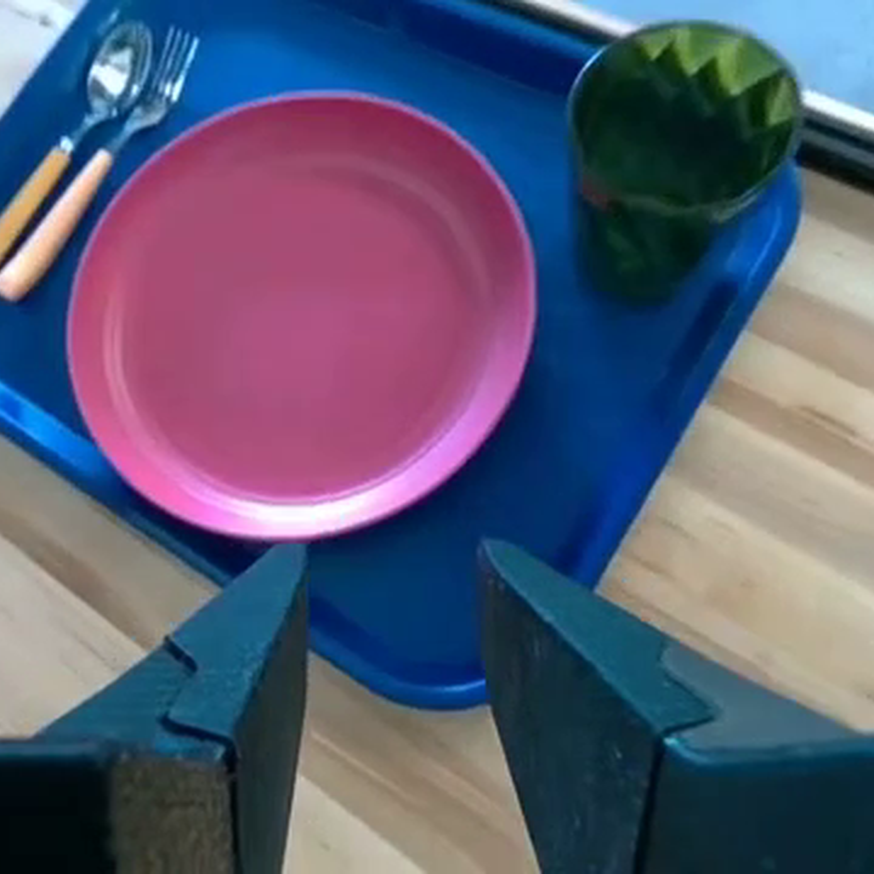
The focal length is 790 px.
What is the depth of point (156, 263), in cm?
45.6
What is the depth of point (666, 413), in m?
0.382
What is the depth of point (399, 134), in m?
0.434
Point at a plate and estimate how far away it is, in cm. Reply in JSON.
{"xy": [299, 307], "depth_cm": 44.4}
